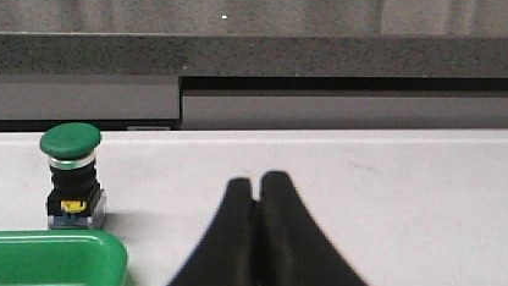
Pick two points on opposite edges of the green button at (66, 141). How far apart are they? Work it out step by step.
Actual span ≈ 3.7 cm
Opposite edges: (40, 141), (99, 141)
Span in the image = 99 − 40 = 59 px
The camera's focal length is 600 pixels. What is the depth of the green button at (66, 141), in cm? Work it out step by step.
Depth = focal length × actual span ÷ span in the image = 600 × 3.7 ÷ 59 = 37.6 cm
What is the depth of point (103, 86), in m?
0.548
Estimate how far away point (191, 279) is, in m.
0.078
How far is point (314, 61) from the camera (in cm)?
53.4
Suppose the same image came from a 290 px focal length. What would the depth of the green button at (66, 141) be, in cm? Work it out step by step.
Depth = focal length × actual span ÷ span in the image = 290 × 3.7 ÷ 59 = 18.2 cm
